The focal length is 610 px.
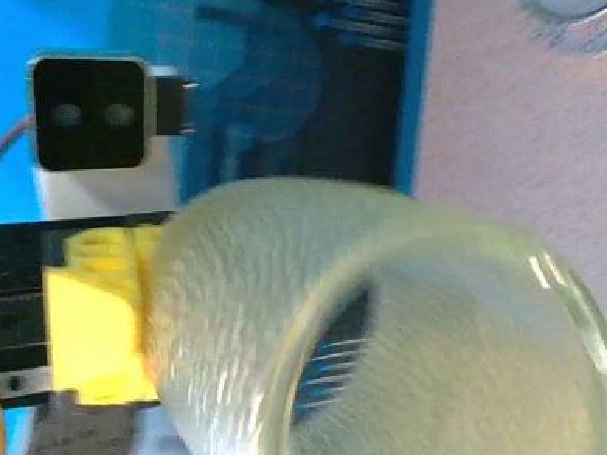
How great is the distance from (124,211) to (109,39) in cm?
58.1

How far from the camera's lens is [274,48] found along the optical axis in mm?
804

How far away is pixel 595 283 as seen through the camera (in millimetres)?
502

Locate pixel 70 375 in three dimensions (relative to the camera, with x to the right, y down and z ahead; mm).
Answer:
(-61, 39, 161)

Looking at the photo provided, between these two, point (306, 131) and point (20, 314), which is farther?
point (306, 131)

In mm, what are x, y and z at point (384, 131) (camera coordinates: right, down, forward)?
(116, -139, 868)

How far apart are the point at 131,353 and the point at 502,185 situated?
0.541 m

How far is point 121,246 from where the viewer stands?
0.611 ft

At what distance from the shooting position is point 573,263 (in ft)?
1.723

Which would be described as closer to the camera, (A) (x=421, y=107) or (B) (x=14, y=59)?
(B) (x=14, y=59)

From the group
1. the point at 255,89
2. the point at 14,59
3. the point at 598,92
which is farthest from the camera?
the point at 255,89

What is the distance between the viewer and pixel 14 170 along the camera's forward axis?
0.709 m

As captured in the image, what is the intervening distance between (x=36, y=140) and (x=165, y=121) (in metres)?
0.046

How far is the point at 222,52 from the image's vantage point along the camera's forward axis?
78.4cm

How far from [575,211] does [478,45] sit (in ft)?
0.809

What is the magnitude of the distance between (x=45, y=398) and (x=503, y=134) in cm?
52.9

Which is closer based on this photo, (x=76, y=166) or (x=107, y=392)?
(x=107, y=392)

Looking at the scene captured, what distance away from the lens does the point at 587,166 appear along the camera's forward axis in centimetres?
51.3

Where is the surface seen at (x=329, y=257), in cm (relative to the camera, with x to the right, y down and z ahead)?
(0.4, 0.5, 9.7)

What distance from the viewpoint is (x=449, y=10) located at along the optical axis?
743 mm

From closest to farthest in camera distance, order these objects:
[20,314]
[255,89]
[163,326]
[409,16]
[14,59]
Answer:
[163,326], [20,314], [14,59], [255,89], [409,16]

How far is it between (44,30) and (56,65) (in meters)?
0.592

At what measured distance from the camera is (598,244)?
1.638 feet
